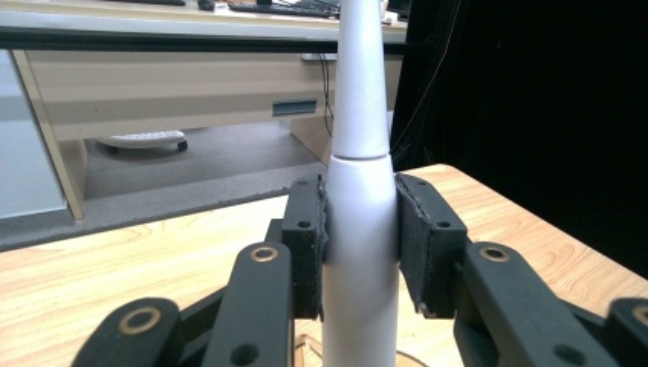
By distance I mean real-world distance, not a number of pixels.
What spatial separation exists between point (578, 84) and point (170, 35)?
1.113 m

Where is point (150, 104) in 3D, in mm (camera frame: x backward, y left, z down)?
(-1171, 613, -278)

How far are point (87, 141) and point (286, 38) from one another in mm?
1295

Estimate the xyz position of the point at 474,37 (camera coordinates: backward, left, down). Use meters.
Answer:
(-1.166, -0.539, -0.516)

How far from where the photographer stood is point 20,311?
10.79 inches

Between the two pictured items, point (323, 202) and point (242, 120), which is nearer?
point (323, 202)

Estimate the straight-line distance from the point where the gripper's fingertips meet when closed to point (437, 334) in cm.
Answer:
24.3

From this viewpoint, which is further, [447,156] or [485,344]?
[447,156]

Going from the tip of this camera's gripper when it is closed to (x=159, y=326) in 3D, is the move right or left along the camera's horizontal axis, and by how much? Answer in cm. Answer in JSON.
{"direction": "left", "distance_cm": 3.8}

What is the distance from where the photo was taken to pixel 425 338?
0.954 feet

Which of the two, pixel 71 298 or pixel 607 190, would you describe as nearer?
pixel 71 298

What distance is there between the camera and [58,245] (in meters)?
0.339

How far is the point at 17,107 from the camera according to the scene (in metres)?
0.962

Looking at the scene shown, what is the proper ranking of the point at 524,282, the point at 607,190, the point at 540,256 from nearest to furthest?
1. the point at 524,282
2. the point at 540,256
3. the point at 607,190

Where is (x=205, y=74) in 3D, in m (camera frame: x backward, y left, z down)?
(-1.213, 0.431, -0.400)

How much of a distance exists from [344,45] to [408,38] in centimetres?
131.5

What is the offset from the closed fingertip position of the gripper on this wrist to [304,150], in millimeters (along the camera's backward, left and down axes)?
(-1771, 111, -189)

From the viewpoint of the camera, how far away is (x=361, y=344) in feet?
0.327

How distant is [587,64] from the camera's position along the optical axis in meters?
0.875

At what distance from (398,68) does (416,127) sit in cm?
39.4

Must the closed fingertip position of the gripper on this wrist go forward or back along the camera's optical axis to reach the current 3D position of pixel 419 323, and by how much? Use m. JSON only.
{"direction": "forward", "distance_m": 0.192}

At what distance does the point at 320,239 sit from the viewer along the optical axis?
0.079 m

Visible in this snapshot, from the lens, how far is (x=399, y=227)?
9.6 cm

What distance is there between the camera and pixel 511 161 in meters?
1.118

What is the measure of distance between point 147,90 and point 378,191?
4.159 feet

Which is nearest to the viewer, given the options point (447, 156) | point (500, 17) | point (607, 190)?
point (607, 190)

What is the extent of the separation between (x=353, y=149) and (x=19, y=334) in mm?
323
